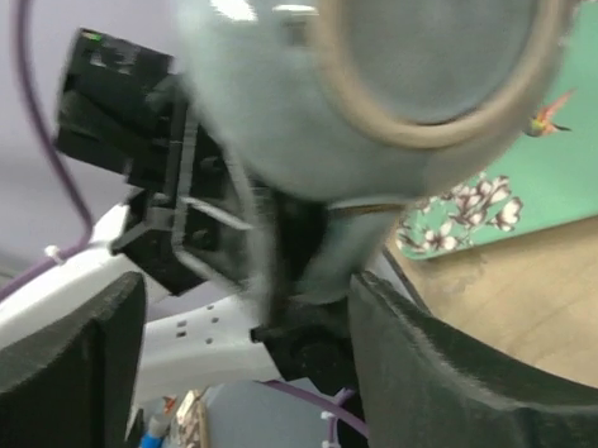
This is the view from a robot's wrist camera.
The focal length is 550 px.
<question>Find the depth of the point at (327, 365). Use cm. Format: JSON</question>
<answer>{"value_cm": 41.5}</answer>
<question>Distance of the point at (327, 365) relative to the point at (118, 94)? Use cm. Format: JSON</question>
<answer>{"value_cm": 25.0}</answer>
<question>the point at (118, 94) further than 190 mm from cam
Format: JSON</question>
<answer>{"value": true}</answer>
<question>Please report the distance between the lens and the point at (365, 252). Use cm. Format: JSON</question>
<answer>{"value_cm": 15.1}</answer>
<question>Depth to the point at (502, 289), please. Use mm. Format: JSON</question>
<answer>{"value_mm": 444}</answer>
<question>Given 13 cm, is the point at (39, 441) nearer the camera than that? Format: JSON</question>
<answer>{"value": true}</answer>
